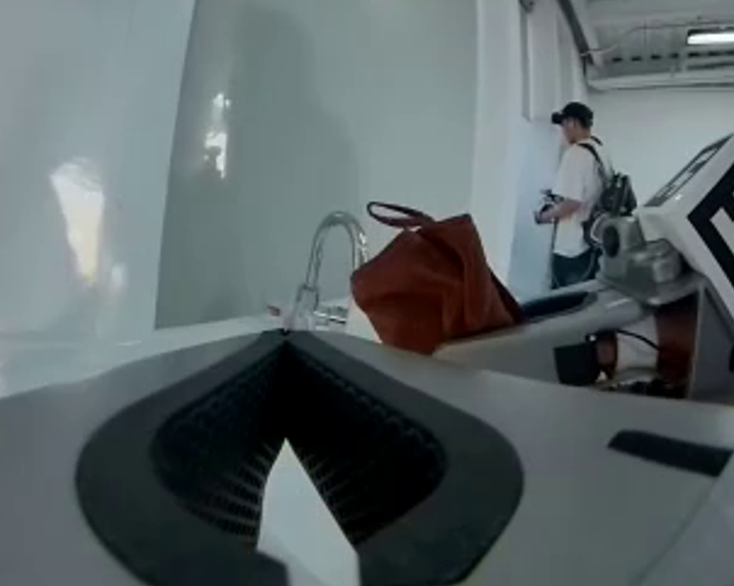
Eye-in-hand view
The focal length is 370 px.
Prompt: Give the 3D distance separating point (195, 35) and point (334, 117).
Response: 47.6 centimetres

Prompt: For the log: distance between point (23, 373) and point (37, 168)?
Response: 27.9 centimetres

Prompt: Which one is farther, camera-wise: point (37, 168) or point (23, 373)?
Response: Point (23, 373)

